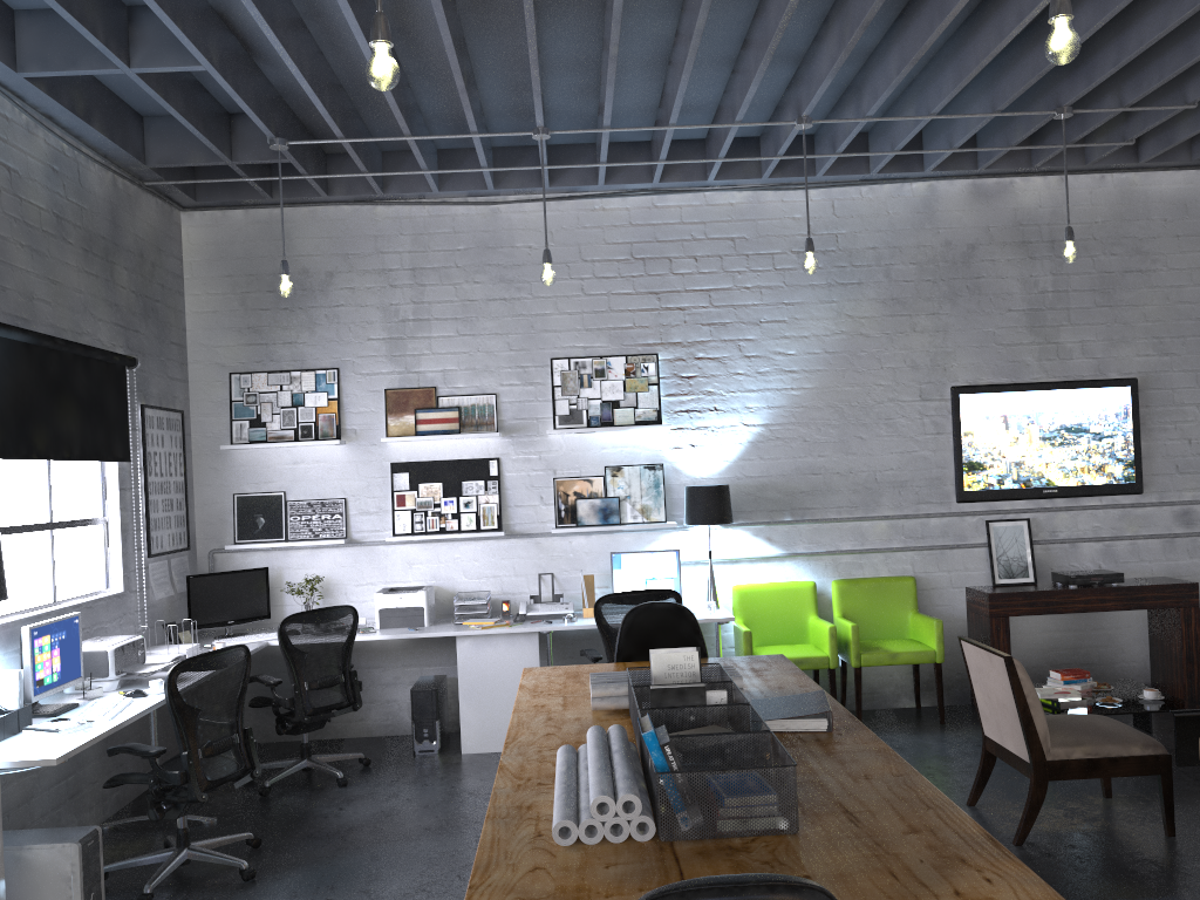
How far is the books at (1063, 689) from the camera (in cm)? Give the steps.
Opposite edges: (1037, 690), (1084, 688)
Actual size ≈ 27.6 cm
Size in the image = √((1084 − 1037)² + (690 − 688)²) = 47 px
Focal length ≈ 1040 px
Depth = focal length × actual size / size in the image = 1040 × 27.6 / 47 = 610.7 cm
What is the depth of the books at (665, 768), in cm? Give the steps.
Opposite edges: (641, 716), (690, 828)
Actual size ≈ 28.4 cm
Size in the image = √((690 − 641)² + (828 − 716)²) = 122 px
Depth = focal length × actual size / size in the image = 1040 × 28.4 / 122 = 242.1 cm
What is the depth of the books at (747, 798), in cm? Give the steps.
Opposite edges: (711, 793), (777, 793)
Actual size ≈ 15.3 cm
Size in the image = 777 − 711 = 66 px
Depth = focal length × actual size / size in the image = 1040 × 15.3 / 66 = 241.1 cm
